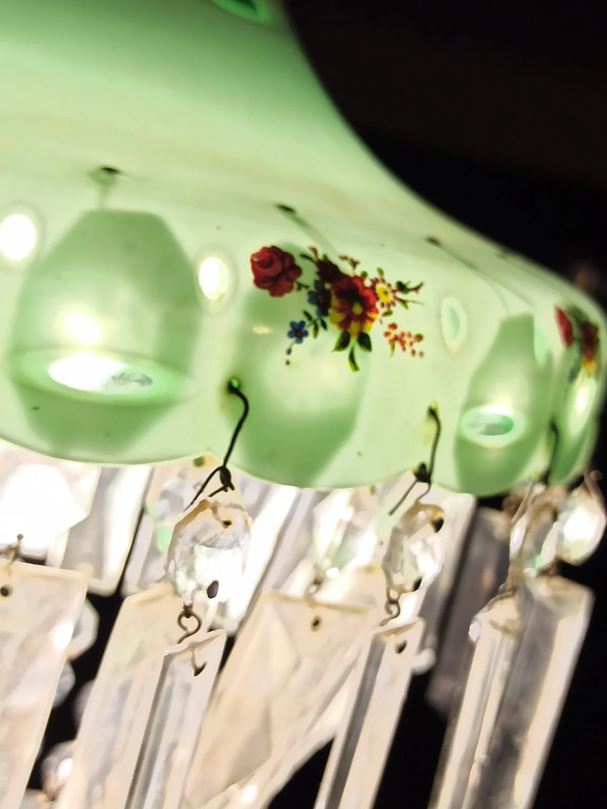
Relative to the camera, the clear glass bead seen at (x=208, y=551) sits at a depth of 18.6 cm.
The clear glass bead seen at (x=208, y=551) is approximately 1.5 cm in width.
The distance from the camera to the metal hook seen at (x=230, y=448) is 17.8 cm.
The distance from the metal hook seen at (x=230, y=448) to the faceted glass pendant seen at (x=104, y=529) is 7.7 cm.
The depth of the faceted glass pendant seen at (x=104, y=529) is 24.8 cm.
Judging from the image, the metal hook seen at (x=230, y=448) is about 2.0 cm long.
